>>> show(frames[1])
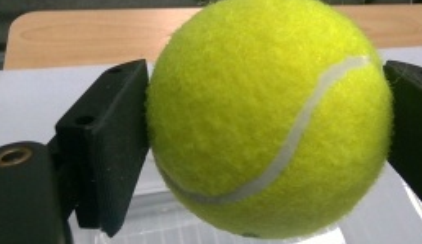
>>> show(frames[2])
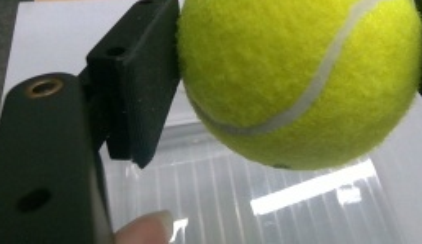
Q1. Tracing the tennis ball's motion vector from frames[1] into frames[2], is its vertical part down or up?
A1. up

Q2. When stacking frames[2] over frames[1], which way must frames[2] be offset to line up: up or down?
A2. down

